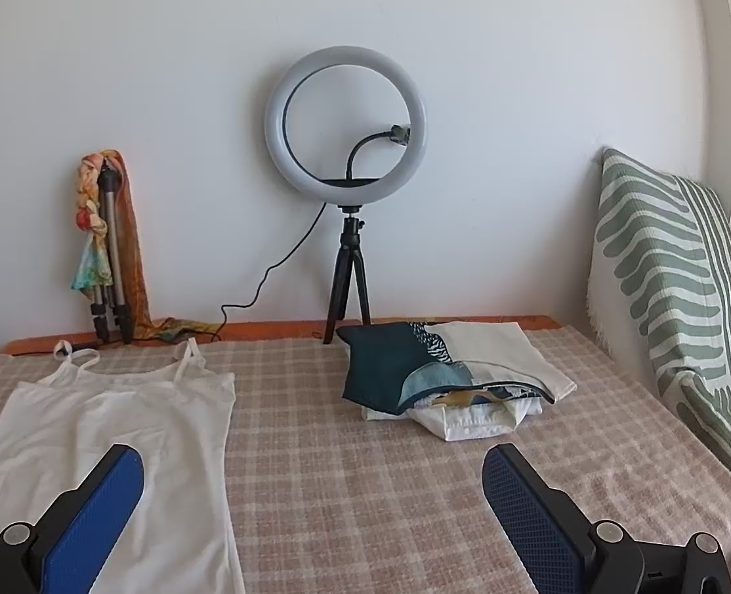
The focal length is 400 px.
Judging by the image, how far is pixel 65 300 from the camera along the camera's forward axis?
0.617 metres

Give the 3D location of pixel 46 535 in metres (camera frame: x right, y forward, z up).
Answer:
(-0.063, 0.052, -0.048)

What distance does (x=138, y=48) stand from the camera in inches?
19.55

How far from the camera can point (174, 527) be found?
29.9 cm

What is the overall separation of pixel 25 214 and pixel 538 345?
998 millimetres

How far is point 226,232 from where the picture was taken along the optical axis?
658mm

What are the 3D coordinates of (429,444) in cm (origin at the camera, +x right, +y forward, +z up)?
(7.9, 45.2, -17.3)

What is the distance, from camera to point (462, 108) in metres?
0.671

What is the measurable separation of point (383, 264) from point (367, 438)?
14.71 inches

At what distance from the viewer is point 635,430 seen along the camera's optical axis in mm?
486

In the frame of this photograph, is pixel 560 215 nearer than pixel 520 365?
No

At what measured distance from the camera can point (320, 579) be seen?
0.912 feet

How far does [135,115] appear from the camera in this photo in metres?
0.540

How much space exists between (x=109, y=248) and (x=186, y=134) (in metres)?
0.226

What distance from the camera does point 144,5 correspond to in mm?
468

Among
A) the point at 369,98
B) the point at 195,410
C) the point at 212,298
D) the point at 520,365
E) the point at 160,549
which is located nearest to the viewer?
the point at 160,549

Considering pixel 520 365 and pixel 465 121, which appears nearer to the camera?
pixel 520 365

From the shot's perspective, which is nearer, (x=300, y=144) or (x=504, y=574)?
(x=504, y=574)

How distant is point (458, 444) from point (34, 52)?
3.033ft

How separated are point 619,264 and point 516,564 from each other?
670mm

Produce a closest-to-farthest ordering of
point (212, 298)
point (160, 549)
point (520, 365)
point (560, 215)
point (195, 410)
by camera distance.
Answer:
point (160, 549)
point (195, 410)
point (520, 365)
point (212, 298)
point (560, 215)

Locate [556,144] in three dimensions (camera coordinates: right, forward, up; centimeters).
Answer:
(40.7, 73.8, 32.1)

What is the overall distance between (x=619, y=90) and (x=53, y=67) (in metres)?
1.161
